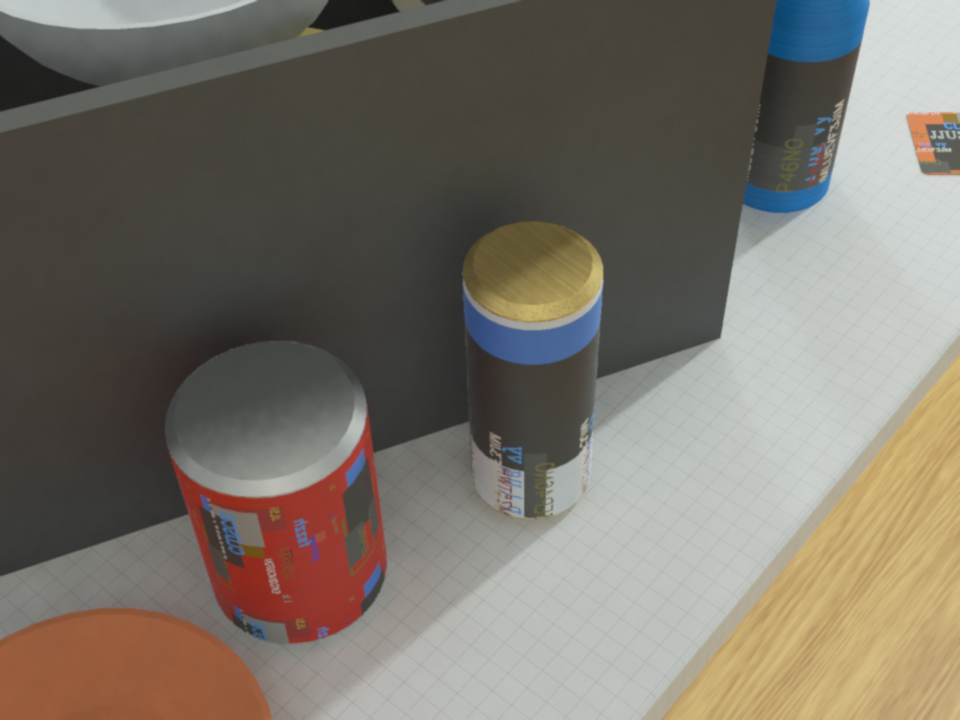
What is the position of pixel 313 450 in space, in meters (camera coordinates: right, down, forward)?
(-0.059, 0.032, 0.479)

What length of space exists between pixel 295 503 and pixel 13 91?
34.1cm

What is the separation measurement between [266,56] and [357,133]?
4.7cm

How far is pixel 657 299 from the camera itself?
61.8 centimetres

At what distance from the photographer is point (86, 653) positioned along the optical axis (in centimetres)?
53.3

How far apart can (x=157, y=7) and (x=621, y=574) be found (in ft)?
1.04

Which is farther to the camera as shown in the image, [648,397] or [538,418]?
[648,397]

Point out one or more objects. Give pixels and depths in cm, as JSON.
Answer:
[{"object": "can", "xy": [281, 488], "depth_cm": 47.1}]

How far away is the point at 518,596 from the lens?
564 millimetres

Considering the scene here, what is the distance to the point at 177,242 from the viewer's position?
486 mm

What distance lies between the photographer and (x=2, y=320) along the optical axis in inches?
18.90

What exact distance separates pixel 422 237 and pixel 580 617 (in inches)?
6.68

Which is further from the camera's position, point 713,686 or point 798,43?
point 713,686

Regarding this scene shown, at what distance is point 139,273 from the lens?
19.26 inches

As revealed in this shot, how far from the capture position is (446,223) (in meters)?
0.53

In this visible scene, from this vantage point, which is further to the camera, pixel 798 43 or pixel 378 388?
pixel 798 43

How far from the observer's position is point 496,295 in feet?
1.62

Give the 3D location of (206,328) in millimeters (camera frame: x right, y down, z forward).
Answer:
(-106, -12, 521)
